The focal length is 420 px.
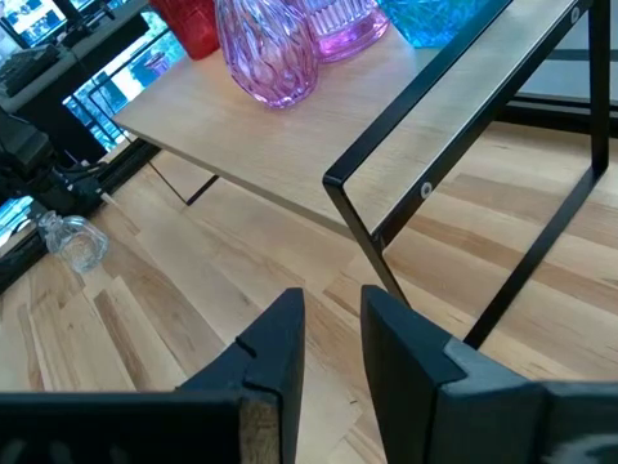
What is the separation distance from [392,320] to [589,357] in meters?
0.221

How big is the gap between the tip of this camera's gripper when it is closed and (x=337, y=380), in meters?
0.211

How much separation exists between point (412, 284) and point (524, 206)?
0.105m

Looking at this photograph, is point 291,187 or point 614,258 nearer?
point 291,187

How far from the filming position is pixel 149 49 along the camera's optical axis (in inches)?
41.77

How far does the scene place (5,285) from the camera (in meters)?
0.645

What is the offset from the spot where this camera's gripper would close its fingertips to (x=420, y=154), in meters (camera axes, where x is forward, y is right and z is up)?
(0.083, 0.044, 0.054)

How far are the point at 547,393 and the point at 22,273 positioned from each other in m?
0.786

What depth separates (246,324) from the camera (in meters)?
0.374

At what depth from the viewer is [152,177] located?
0.668 m

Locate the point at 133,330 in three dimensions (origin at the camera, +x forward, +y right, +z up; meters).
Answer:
(0.437, -0.188, -0.105)

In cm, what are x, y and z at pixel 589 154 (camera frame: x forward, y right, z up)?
(33.2, 21.8, 6.1)

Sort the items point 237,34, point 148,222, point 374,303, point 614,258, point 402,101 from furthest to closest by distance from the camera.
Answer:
point 148,222, point 614,258, point 237,34, point 402,101, point 374,303

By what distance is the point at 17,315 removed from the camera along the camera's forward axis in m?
0.574

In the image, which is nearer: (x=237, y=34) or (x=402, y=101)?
(x=402, y=101)

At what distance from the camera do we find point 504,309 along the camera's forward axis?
28.1 cm

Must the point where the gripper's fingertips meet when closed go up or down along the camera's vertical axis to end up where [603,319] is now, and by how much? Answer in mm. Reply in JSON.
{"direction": "down", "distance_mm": 33}

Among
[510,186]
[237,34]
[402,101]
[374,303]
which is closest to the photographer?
[374,303]

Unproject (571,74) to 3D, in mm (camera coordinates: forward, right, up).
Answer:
(377, 232, 140)

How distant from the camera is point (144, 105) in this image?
437 millimetres

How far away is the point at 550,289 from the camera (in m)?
0.277

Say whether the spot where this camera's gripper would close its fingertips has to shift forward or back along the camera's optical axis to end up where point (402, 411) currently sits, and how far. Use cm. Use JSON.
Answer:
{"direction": "back", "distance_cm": 3.4}

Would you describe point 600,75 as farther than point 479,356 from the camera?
Yes

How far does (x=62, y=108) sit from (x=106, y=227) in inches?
20.22

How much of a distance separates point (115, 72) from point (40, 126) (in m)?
0.227

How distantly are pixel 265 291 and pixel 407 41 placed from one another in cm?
23.9

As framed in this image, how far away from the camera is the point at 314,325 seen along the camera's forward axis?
1.119 ft
